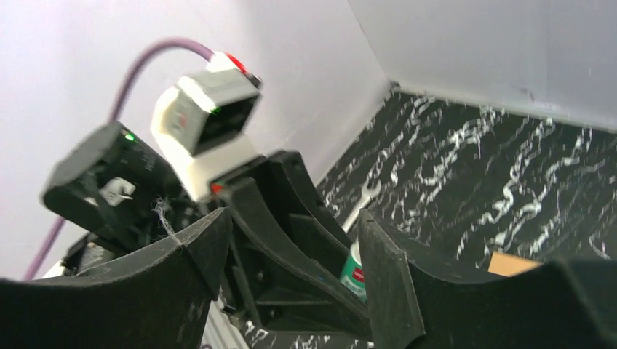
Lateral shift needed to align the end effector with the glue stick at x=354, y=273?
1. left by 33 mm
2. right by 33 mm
2. right by 33 mm
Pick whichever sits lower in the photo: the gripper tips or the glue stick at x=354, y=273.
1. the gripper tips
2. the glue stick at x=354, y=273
2. the glue stick at x=354, y=273
